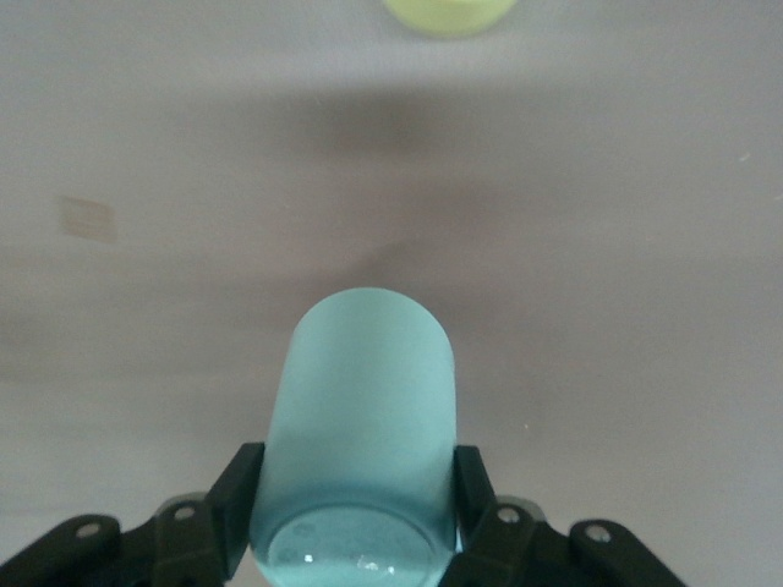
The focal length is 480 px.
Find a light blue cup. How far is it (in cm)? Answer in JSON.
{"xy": [355, 508], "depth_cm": 11.1}
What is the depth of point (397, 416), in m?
0.130
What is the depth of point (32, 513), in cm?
37.9
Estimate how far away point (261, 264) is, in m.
0.271
